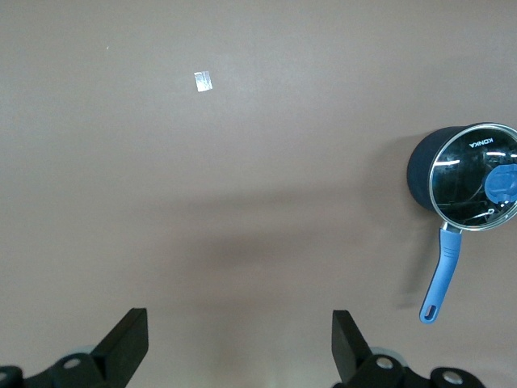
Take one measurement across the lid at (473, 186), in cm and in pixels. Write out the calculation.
Physical span ≈ 16.8 cm
Edge pixels: (473, 126), (473, 229)
Span in pixels = 229 − 126 = 103 px
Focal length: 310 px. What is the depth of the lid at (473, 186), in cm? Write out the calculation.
Depth = focal length × physical span / span in pixels = 310 × 16.8 / 103 = 50.6 cm
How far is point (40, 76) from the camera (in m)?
0.52
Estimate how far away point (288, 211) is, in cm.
57.9
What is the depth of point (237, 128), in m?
0.54
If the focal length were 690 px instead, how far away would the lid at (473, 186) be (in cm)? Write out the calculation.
Depth = focal length × physical span / span in pixels = 690 × 16.8 / 103 = 112.5 cm
